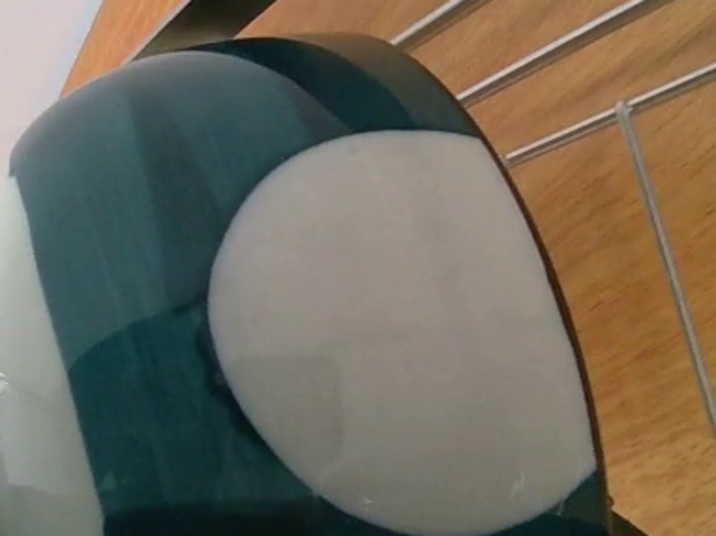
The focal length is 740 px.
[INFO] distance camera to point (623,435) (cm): 19
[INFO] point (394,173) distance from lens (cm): 8
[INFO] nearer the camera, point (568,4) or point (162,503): point (162,503)
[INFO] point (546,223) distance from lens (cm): 20
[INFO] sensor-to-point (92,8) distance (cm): 37
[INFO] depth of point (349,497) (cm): 7
